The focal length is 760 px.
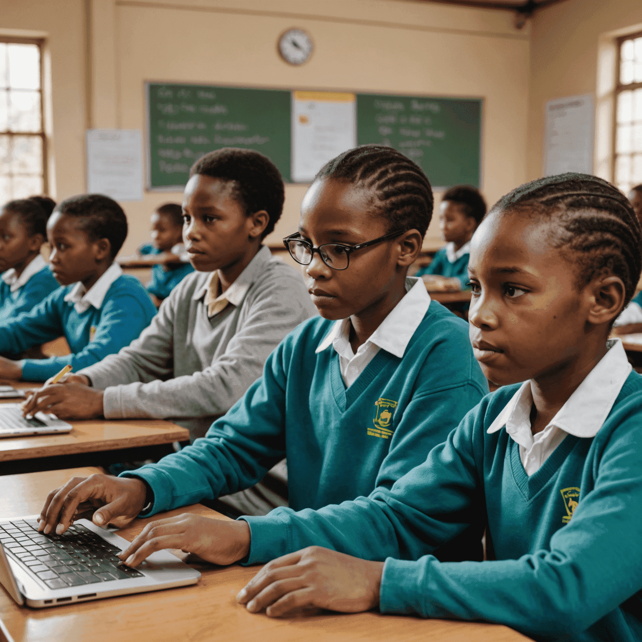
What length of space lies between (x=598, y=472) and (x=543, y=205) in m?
0.31

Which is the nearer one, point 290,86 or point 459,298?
point 459,298

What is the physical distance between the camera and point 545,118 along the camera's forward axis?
7098 millimetres

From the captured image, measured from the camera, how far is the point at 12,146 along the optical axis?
577 cm

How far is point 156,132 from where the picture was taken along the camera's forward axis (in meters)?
5.96

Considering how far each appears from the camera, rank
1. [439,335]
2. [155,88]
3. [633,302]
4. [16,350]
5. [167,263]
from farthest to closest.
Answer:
[155,88] > [167,263] > [633,302] > [16,350] > [439,335]

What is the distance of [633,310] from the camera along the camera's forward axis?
357 cm

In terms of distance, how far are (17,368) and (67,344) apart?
73 centimetres

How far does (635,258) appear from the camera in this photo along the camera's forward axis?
905mm

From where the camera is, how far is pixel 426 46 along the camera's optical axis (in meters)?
6.80

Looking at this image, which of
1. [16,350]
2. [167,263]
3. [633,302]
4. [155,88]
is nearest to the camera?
[16,350]

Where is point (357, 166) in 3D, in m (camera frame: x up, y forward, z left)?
(0.26, 1.26, -0.06)

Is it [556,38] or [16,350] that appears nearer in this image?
[16,350]

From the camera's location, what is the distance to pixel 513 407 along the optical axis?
37.6 inches

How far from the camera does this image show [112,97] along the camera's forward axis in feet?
18.9

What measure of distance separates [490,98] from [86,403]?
20.3ft

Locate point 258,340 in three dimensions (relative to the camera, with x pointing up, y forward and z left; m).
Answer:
(-0.05, 1.85, 0.15)

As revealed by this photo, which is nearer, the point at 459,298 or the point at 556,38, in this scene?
the point at 459,298

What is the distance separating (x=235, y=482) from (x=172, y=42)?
5.26 meters

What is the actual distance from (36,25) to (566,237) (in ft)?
18.5

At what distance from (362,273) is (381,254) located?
50mm

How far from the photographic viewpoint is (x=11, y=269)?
3.42 metres

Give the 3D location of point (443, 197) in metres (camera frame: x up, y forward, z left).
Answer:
(0.87, 5.37, -0.87)
